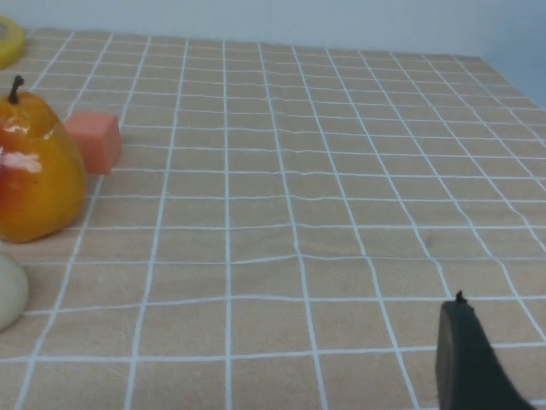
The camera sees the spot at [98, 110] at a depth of 532 mm.
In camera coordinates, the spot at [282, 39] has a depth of 759 mm.
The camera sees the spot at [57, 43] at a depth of 703 mm.
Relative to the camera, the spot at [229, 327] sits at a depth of 293 mm.
